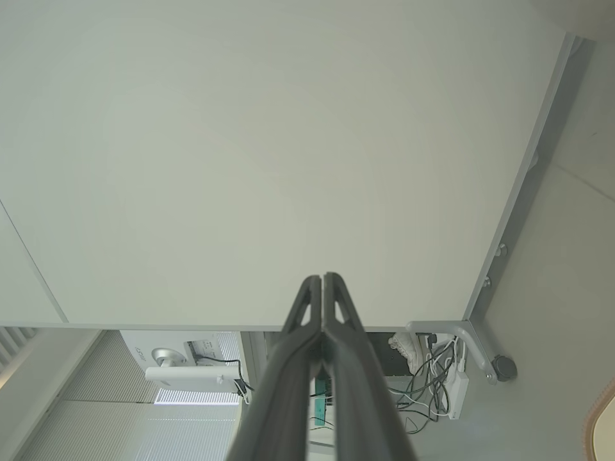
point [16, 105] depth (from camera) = 63 cm
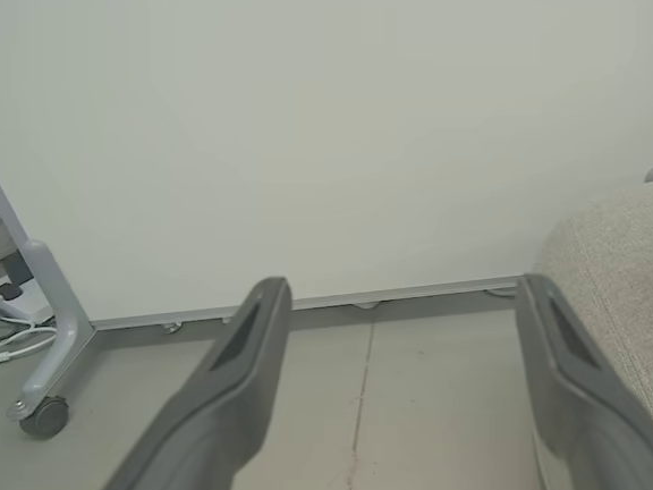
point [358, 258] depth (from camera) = 89 cm
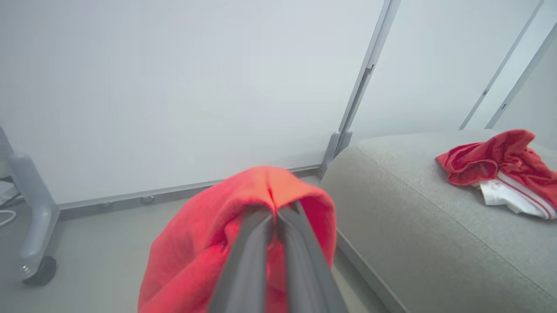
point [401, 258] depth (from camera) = 44 cm
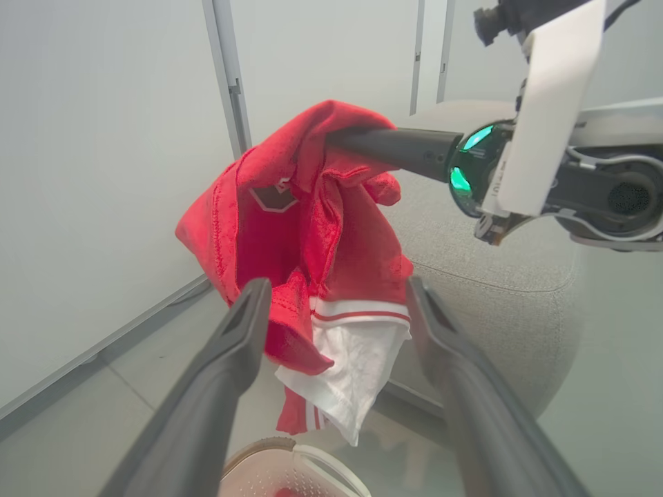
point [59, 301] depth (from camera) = 63 cm
